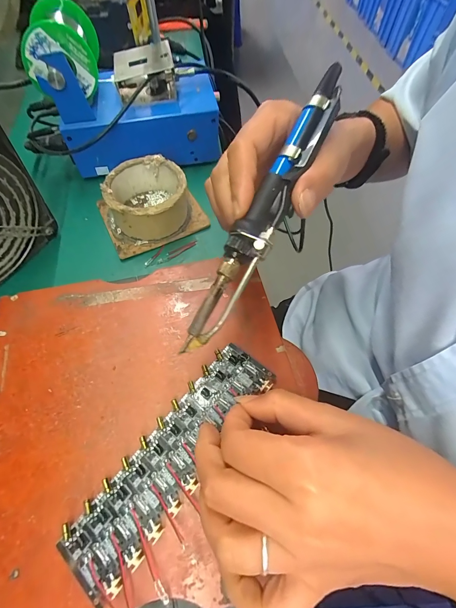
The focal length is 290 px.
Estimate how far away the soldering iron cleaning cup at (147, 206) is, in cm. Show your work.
Edge pixels: (101, 217), (187, 183)
True size ≈ 10.3 cm
Size in pixels = √((187 - 101)² + (217 - 183)²) = 92 px
Depth = focal length · true size / size in pixels = 290 · 10.3 / 92 = 32.5 cm
